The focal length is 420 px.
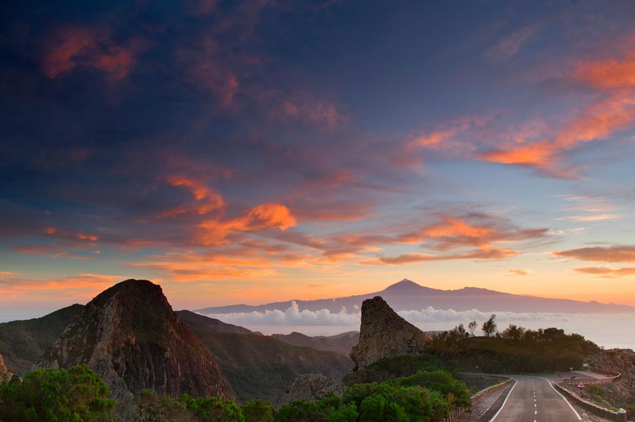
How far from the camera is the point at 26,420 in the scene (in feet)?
66.1

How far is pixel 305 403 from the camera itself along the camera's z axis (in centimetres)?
3052

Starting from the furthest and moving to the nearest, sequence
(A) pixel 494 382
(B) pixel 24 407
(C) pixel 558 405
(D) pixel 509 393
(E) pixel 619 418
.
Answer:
(A) pixel 494 382 > (D) pixel 509 393 > (C) pixel 558 405 > (E) pixel 619 418 > (B) pixel 24 407

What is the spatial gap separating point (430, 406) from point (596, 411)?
17457 millimetres

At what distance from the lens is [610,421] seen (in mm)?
30469

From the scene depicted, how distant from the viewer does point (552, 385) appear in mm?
57406

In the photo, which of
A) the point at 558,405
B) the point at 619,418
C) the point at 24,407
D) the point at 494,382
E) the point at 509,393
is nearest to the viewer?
the point at 24,407

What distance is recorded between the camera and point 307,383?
75.0 meters

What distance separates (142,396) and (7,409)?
6059 millimetres

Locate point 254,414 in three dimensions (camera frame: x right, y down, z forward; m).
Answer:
(-4.25, 13.76, 28.55)

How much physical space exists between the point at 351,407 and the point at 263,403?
27.4ft

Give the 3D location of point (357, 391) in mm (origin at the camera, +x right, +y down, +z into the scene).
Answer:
(2661, 12072, 28266)

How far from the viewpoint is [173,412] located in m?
22.9

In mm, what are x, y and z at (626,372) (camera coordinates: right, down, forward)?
(58080, 30357, 79688)

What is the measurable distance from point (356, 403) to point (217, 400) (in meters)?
8.90

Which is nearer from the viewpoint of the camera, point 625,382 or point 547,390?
point 547,390

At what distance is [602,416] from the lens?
32.1 m

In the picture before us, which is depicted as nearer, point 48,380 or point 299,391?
point 48,380

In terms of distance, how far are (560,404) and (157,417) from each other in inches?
1419

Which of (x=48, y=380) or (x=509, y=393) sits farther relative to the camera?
(x=509, y=393)

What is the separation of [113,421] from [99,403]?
1.63m

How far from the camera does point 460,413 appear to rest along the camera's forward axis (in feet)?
115

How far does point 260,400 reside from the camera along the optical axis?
30328mm
